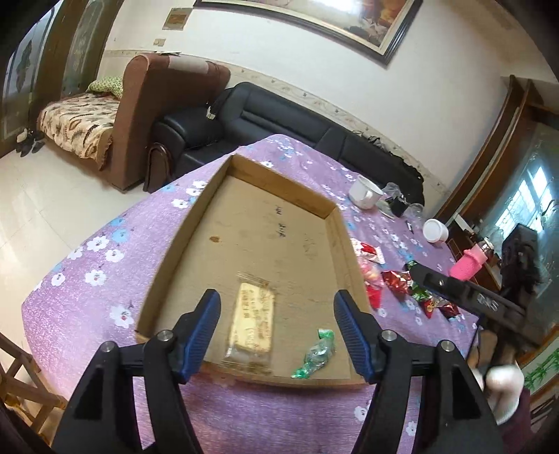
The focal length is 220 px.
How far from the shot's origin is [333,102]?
1.462 meters

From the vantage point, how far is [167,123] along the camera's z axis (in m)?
1.038

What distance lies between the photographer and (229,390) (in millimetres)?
128

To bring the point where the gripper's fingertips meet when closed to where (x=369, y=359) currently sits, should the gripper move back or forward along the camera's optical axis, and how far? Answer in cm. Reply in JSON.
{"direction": "back", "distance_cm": 6.6}

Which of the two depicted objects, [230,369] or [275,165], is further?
[275,165]

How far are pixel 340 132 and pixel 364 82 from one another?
0.537 metres

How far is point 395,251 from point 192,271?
1.389 ft

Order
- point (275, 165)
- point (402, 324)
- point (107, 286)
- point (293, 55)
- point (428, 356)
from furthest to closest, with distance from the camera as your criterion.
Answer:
1. point (293, 55)
2. point (275, 165)
3. point (402, 324)
4. point (107, 286)
5. point (428, 356)

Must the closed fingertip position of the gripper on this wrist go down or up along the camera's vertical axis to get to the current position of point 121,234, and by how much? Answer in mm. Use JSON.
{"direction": "up", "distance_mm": 37}

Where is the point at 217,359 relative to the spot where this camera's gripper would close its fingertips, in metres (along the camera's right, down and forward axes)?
(-0.045, 0.059, 0.011)

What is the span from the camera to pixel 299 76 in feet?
4.566

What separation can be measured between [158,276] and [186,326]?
0.074m

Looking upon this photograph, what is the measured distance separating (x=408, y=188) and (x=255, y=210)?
165.6 cm

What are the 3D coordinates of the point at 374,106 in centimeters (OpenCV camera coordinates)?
(79.5, -106.6, 140.2)

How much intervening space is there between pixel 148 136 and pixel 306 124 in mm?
1092

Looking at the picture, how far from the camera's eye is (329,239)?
0.340m

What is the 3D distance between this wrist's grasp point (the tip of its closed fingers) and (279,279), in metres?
0.100

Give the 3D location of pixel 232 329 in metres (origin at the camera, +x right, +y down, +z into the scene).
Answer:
(-0.036, 0.074, 0.158)

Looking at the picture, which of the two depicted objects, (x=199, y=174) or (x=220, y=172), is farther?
(x=199, y=174)

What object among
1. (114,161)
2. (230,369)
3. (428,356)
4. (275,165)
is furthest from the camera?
(114,161)

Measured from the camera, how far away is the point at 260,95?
1380mm

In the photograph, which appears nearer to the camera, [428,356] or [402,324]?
[428,356]

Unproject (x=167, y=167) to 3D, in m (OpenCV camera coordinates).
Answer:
(-0.674, -0.429, 1.163)

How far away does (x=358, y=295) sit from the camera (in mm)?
233

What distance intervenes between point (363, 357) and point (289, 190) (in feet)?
1.028

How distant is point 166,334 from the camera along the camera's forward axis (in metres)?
0.071

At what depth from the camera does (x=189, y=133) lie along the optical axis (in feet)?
3.536
